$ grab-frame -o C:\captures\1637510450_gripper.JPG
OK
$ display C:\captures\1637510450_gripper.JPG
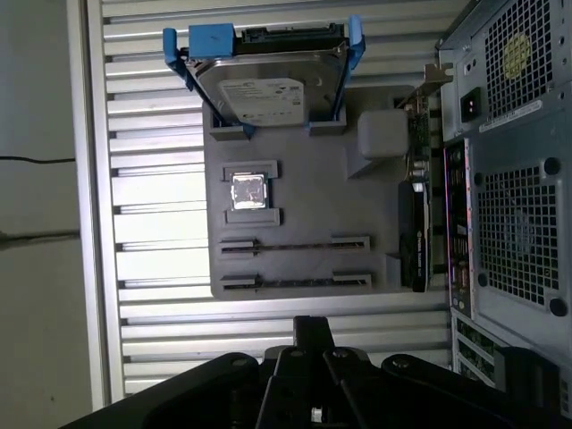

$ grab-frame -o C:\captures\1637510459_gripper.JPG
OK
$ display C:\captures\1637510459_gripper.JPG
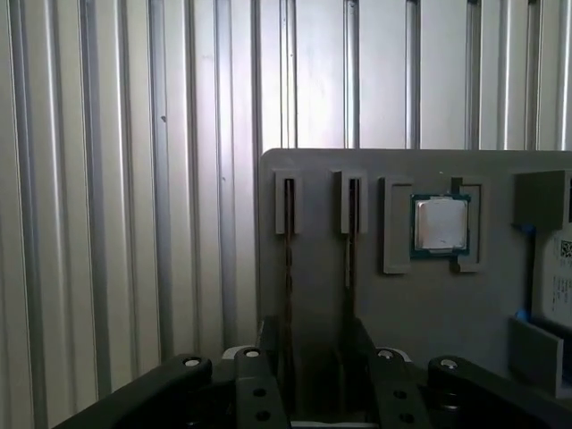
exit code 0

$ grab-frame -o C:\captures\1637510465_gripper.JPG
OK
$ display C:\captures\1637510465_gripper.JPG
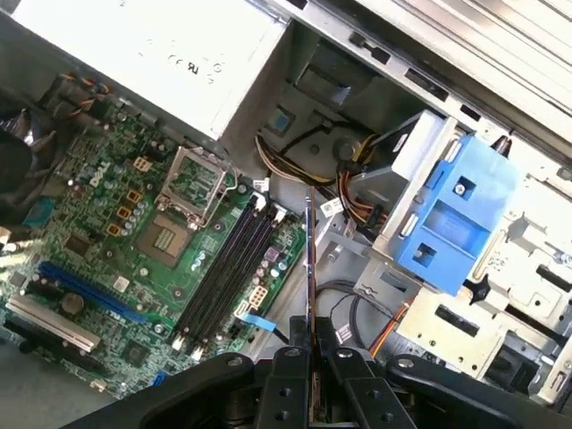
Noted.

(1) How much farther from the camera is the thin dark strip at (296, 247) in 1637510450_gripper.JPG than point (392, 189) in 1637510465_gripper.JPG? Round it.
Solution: 11 centimetres.
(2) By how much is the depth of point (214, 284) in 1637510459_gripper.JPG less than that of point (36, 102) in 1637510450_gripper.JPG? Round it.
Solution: 98 centimetres.
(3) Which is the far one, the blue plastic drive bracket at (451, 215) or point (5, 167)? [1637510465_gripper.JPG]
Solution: Point (5, 167).
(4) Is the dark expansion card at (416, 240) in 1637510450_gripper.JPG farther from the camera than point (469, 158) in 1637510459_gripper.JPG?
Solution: Yes.
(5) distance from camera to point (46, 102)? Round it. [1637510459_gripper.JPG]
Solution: 21 centimetres.
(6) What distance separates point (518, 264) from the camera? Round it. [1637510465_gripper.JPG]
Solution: 21 centimetres.
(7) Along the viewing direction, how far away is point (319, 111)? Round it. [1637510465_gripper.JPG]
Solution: 35 centimetres.
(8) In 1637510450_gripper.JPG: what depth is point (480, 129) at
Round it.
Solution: 27 centimetres.
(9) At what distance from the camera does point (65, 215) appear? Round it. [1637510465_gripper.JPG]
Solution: 33 centimetres.
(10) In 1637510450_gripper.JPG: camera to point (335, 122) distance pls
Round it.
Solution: 31 centimetres.
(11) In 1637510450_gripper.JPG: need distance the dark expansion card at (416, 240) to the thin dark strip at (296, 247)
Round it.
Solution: 12 centimetres.
